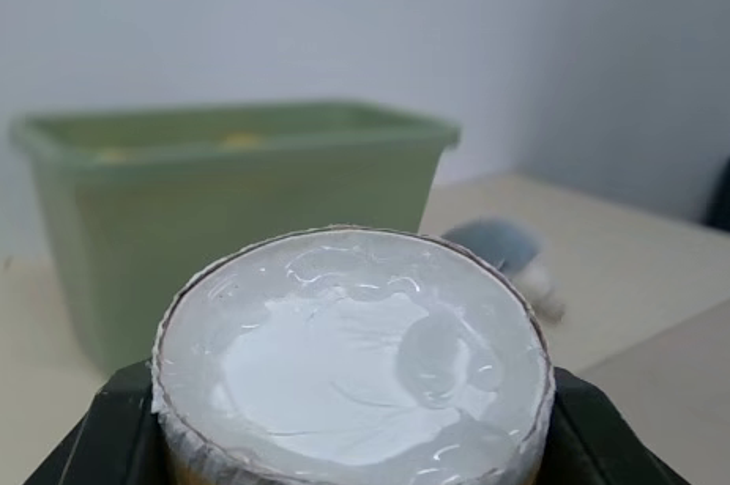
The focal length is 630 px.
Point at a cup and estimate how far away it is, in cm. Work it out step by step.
Pixel: (352, 377)
Endpoints: (172, 466), (538, 461)
Span in pixels = sqrt((538 - 172)**2 + (466 - 461)**2) = 366 px
True span ~ 4.1 cm
Depth = focal length * true span / span in pixels = 630 * 4.1 / 366 = 7.1 cm
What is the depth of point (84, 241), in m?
0.344
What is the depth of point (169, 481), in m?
0.078
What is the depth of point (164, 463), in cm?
7.7
